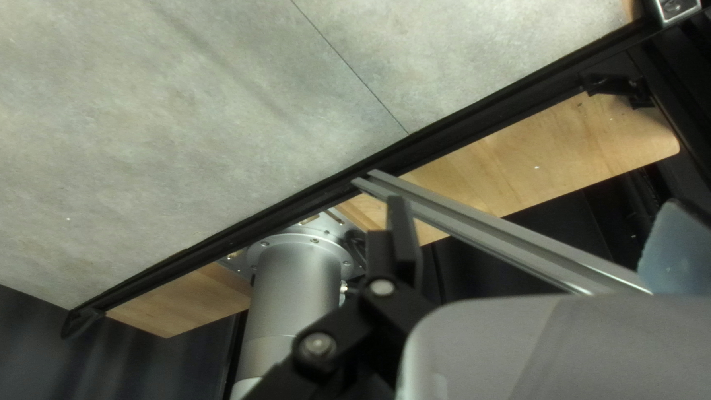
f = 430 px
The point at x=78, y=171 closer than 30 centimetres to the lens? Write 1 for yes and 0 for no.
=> 0
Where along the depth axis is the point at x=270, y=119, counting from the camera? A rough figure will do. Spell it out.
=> thirty-four centimetres
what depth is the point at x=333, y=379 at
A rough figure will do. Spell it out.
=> ten centimetres
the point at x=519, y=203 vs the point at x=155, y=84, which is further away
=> the point at x=519, y=203
